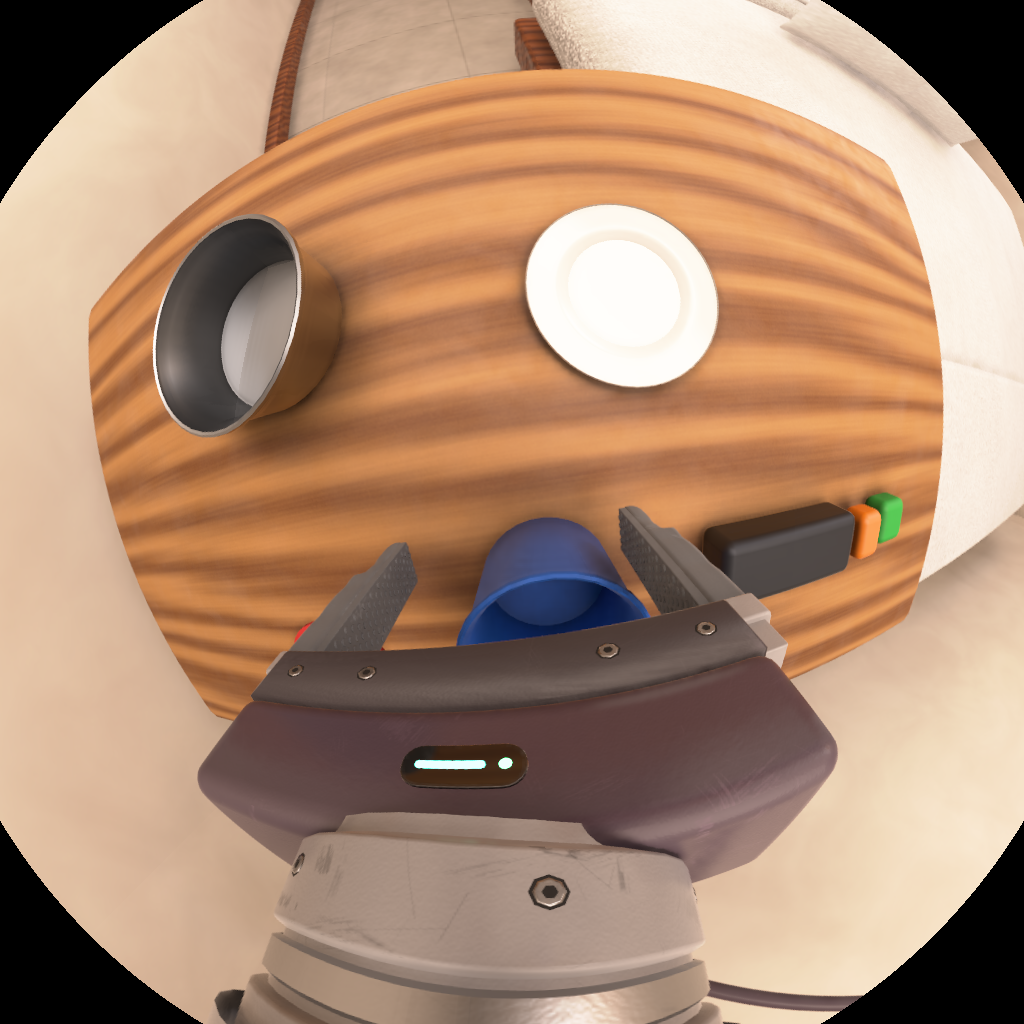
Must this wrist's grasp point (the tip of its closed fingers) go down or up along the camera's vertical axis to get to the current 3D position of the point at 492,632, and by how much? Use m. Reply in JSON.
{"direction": "down", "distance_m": 0.055}

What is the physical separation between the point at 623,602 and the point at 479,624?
0.266 ft

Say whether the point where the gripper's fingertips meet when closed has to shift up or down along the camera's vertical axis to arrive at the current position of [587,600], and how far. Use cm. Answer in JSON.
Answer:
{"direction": "down", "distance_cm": 4.3}

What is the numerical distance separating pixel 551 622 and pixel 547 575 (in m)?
0.120

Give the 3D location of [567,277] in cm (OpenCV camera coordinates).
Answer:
(3.2, -13.5, 17.6)

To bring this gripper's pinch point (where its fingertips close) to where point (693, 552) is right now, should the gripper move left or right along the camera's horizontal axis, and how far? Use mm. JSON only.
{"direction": "right", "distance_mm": 63}

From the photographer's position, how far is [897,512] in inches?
7.27

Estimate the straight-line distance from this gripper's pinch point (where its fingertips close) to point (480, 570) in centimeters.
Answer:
6.3

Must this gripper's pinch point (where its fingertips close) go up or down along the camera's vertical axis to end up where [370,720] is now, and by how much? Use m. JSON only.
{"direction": "down", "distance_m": 0.019}

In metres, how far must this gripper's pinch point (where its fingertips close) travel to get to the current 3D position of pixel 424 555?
0.081

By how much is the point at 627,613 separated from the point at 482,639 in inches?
3.19

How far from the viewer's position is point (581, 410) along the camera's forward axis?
20.6cm

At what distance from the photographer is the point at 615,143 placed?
14.5 cm

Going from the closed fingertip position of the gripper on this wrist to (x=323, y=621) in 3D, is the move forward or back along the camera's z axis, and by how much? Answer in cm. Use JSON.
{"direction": "back", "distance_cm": 7.2}

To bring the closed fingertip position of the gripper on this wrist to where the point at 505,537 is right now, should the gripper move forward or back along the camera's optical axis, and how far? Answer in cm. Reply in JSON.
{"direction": "forward", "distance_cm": 3.1}

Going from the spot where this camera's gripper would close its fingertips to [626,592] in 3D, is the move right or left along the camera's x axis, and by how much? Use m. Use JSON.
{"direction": "right", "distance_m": 0.046}

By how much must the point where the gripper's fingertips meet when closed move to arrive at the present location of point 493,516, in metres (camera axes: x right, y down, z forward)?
(-0.013, -0.015, 0.043)

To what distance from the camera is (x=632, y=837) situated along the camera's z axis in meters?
0.029

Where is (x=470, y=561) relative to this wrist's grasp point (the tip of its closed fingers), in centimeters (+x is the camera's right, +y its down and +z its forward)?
(-2.9, 1.5, 5.3)

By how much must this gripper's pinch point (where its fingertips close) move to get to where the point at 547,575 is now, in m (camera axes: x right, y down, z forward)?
(0.013, 0.007, -0.045)
